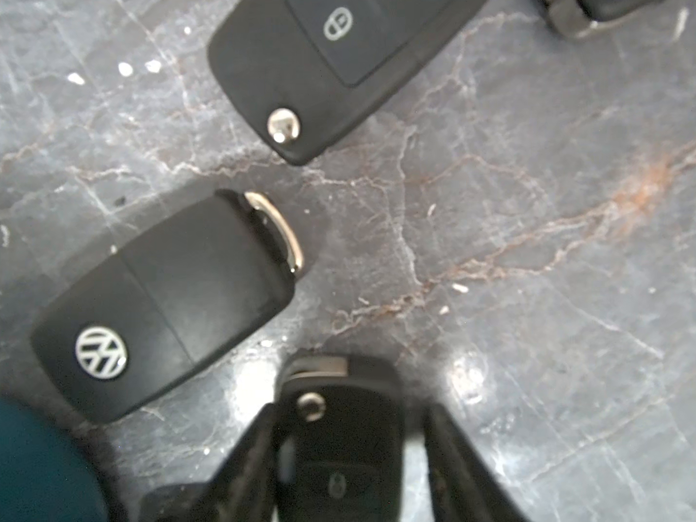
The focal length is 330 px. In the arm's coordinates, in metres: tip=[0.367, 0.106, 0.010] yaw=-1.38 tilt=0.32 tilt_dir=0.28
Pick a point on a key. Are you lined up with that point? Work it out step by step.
Key: pixel (341, 444)
Spot straight below the gripper: (358, 417)
Gap right in the image ~ -0.004 m
Gap up in the image ~ 0.004 m
Image right, in the arm's axes = (cos(yaw), sin(yaw)) = (cos(-1.38), sin(-1.38)) = (0.190, -0.982)
Image up, in the arm's axes = (-sin(yaw), cos(yaw)) = (0.982, 0.190)
Move = gap right * image right + gap up * image up = -0.004 * (0.190, -0.982) + 0.004 * (0.982, 0.190) = (0.003, 0.005) m
New position = tip + move = (0.367, 0.106) + (0.003, 0.005) = (0.370, 0.111) m
Distance to move = sqrt(0.003**2 + 0.005**2) = 0.006 m
Lined up (within 0.02 m)? 0.006 < 0.02, so yes
